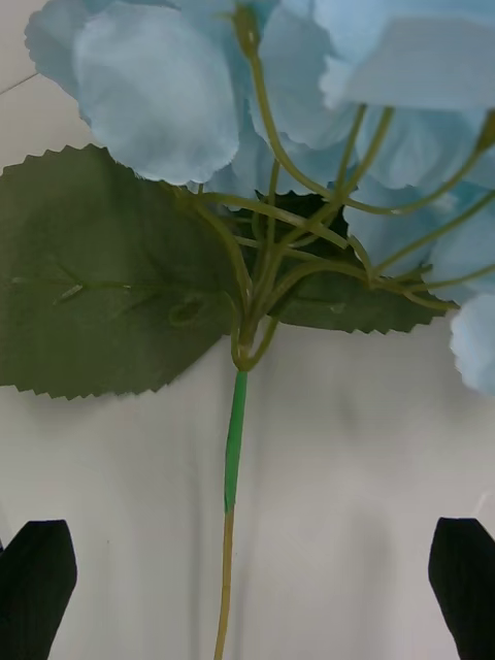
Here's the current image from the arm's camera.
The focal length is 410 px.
Q1. Can you tell if the spot at 135,503 is more than 0.33 m away from the camera? Reply YES or NO.
A1. NO

Q2. The spot at 315,535 to the spot at 81,242, how far? Reply in plain English.
A2. My estimate is 0.130 m.

Q3. What distance separates the spot at 293,304 from the camera? Reply in plain English.
A3. Around 0.122 m.

Q4. the spot at 388,470 further than 0.2 m from cam
Reply YES or NO.
A4. NO

